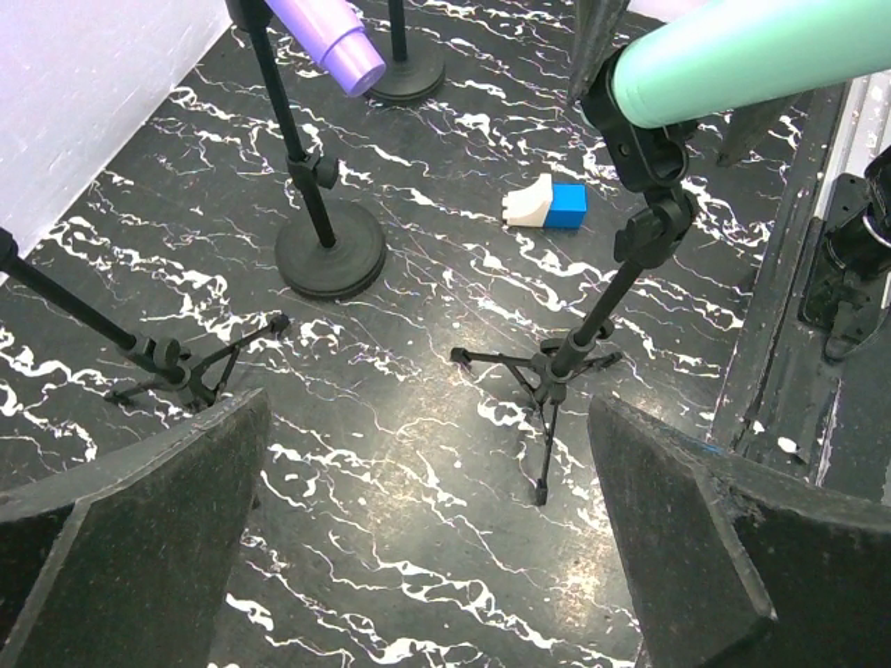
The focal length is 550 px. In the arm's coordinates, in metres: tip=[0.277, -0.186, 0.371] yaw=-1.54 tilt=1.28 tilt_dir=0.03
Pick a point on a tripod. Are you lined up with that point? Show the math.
Tripod: pixel (650, 159)
Where the gripper would land, going straight down: (435, 521)
Gap right in the picture ≈ 0.087 m
Gap up in the picture ≈ 0.108 m
Picture right, in the arm's axes = (cos(yaw), sin(yaw)) = (cos(-1.54), sin(-1.54)) = (0.031, -1.000)
Picture up, in the arm's axes = (-sin(yaw), cos(yaw)) = (1.000, 0.031)
Move = gap right * picture right + gap up * picture up = 0.087 * (0.031, -1.000) + 0.108 * (1.000, 0.031) = (0.111, -0.084) m
Target = tip + move = (0.277, -0.186) + (0.111, -0.084) = (0.388, -0.270) m
Distance to move = sqrt(0.111^2 + (-0.084)^2) = 0.139 m
Lined up (within 0.02 m)? 0.139 >= 0.02, so no
